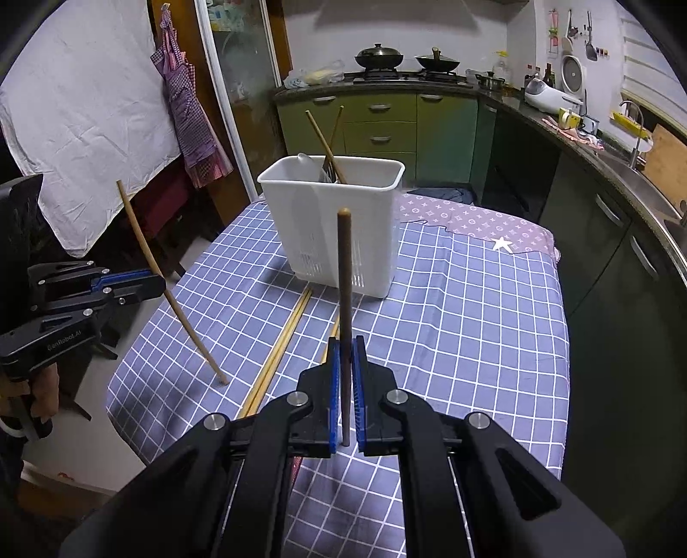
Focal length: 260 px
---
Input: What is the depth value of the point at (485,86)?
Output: About 1.221 m.
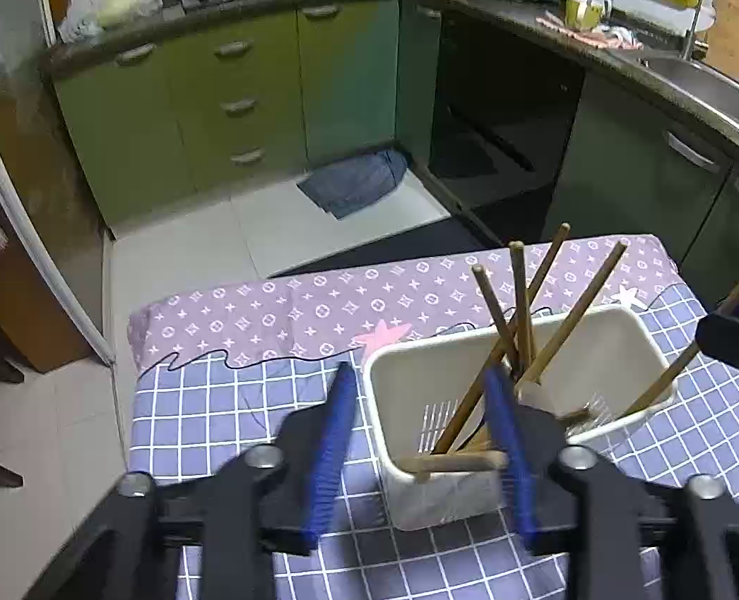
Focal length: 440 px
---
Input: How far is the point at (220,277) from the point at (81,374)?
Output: About 0.606 m.
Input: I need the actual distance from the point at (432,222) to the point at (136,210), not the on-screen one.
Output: About 1.191 m.
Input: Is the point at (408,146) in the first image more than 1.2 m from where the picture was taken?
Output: Yep.
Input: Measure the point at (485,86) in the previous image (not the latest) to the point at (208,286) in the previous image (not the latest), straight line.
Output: About 1.976 m.
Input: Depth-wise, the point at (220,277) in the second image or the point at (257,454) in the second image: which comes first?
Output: The point at (257,454) in the second image.
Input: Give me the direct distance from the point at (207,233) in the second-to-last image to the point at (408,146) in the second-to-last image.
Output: About 1.500 m.
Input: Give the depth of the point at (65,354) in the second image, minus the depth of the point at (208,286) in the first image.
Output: 0.780 m.
